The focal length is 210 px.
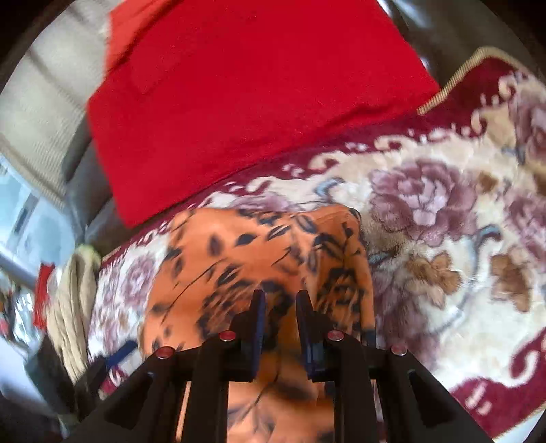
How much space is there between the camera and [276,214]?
0.667 ft

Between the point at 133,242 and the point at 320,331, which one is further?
the point at 133,242

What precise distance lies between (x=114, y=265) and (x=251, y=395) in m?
0.679

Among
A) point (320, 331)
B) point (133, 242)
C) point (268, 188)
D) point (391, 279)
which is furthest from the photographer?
point (133, 242)

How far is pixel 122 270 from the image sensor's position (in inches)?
17.26

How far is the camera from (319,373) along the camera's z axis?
0.066 m

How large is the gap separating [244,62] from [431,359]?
529 mm

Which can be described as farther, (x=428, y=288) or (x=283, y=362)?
(x=428, y=288)

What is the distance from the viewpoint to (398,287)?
0.534ft

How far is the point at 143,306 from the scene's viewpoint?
13.47 inches

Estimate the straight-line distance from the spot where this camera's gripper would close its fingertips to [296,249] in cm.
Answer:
5.7

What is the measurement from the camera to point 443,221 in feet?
0.547

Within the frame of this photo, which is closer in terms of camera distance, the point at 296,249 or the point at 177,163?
the point at 296,249

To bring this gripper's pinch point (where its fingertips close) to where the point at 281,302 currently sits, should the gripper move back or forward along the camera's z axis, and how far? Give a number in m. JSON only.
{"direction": "forward", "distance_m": 0.021}

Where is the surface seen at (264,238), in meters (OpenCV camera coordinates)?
(-0.011, -0.003, 0.198)

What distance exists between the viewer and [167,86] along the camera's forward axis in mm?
354

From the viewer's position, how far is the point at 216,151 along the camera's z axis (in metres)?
0.403

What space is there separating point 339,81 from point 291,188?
23.1 cm

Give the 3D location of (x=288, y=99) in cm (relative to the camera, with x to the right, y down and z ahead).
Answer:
(2.2, -26.1, 32.5)

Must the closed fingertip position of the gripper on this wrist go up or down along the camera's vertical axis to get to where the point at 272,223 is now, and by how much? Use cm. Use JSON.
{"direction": "up", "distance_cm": 5.3}

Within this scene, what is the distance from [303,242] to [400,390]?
0.463 ft

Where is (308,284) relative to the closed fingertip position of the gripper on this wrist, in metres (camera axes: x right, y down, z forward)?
(0.023, -0.003, 0.027)

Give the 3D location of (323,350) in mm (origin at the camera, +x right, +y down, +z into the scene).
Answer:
(18, 43, 73)

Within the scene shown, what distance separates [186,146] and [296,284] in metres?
0.419

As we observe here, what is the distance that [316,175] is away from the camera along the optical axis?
28.7 cm

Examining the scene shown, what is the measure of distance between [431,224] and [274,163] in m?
0.267

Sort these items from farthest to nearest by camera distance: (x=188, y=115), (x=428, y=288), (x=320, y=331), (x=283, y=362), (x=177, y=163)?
(x=177, y=163), (x=188, y=115), (x=428, y=288), (x=283, y=362), (x=320, y=331)
